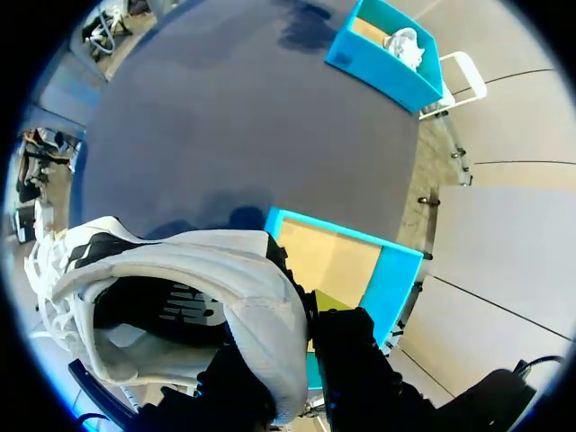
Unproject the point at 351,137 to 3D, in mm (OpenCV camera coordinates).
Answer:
(119, -199, 406)

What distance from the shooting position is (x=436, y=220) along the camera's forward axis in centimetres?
142.7

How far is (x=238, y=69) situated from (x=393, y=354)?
2396 mm

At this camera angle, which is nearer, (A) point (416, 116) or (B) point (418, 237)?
(A) point (416, 116)

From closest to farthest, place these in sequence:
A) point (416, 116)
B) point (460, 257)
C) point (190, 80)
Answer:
point (190, 80)
point (416, 116)
point (460, 257)

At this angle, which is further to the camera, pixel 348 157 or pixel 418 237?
pixel 418 237

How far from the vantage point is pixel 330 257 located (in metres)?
0.422

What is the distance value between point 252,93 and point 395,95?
384mm

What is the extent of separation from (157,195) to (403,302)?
1.865 ft

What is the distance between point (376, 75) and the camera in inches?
13.74

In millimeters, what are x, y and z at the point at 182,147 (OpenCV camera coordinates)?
(-251, -157, 322)

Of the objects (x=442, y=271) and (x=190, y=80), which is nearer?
(x=190, y=80)

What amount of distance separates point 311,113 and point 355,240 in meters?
0.310

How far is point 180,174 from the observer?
32.9 centimetres

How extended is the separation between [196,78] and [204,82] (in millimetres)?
29

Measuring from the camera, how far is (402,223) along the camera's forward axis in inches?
56.40

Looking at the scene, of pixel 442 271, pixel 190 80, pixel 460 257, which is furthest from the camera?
pixel 442 271

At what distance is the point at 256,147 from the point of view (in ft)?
1.184

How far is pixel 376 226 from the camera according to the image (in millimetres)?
449

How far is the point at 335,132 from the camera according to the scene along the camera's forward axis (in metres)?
0.395

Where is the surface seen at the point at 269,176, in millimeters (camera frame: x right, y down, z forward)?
(-64, -90, 375)

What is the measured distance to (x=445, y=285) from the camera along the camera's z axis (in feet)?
3.911

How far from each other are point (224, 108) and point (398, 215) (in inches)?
19.72
